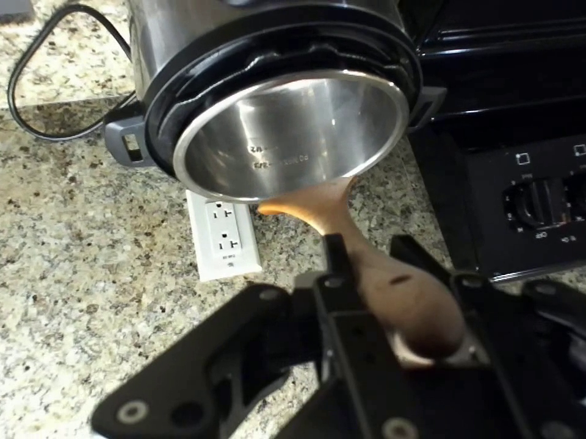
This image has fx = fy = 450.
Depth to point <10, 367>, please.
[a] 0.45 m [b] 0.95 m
a
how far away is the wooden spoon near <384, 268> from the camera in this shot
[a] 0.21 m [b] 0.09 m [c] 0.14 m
c
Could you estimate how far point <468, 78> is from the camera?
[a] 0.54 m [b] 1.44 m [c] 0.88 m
a
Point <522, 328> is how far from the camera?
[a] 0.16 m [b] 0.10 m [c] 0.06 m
b
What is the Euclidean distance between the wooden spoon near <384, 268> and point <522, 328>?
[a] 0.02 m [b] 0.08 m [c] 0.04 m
c
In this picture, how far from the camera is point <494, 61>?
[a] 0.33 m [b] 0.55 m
b
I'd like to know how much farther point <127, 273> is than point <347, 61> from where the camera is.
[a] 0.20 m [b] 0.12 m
a
